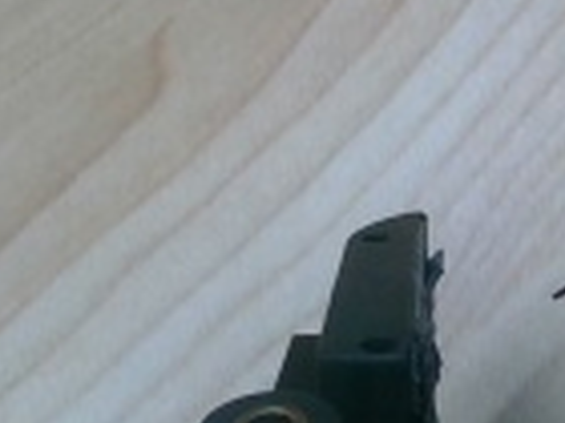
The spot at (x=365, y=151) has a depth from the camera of 15.1 centimeters.
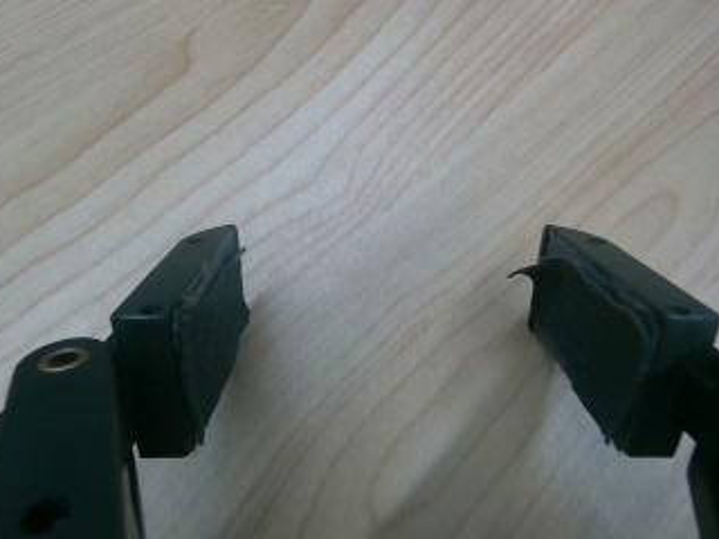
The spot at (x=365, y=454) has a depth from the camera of 9.6 centimeters.
